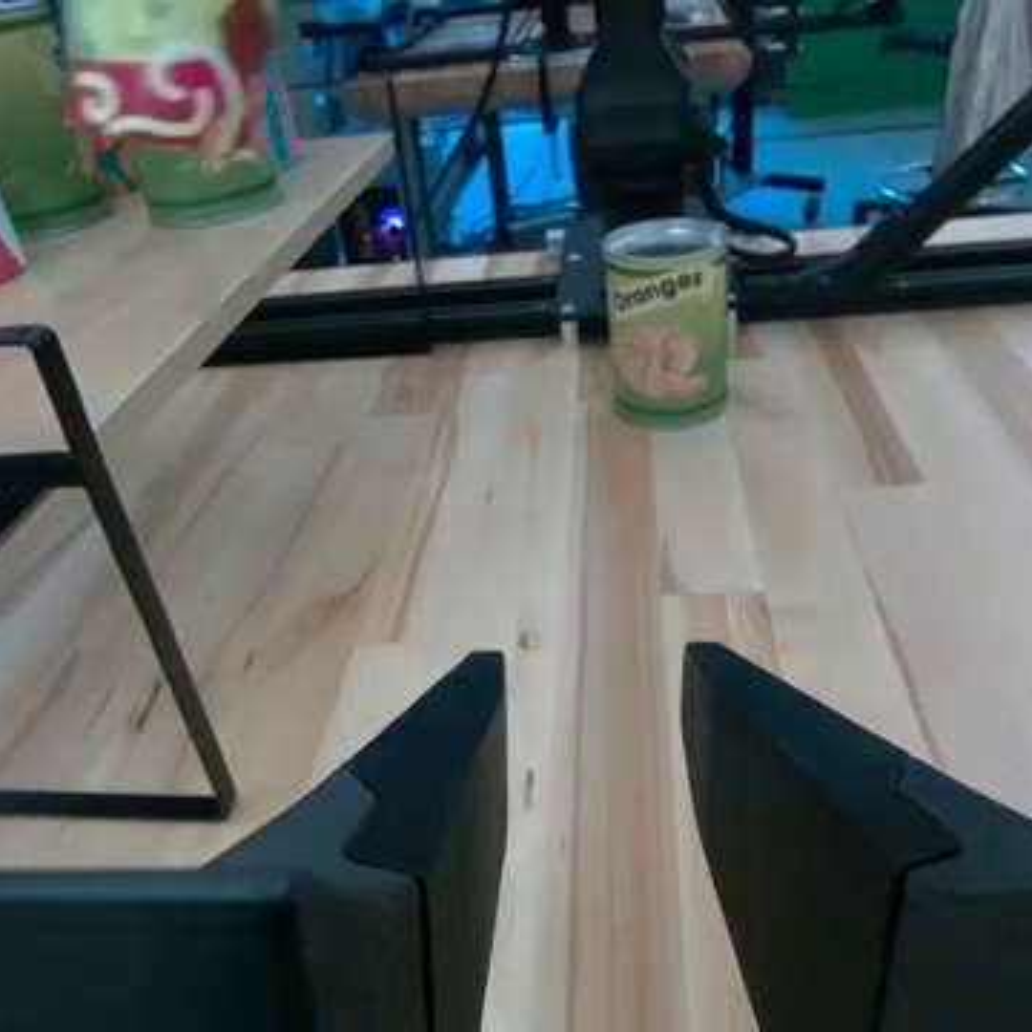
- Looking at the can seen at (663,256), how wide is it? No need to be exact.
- 6 centimetres
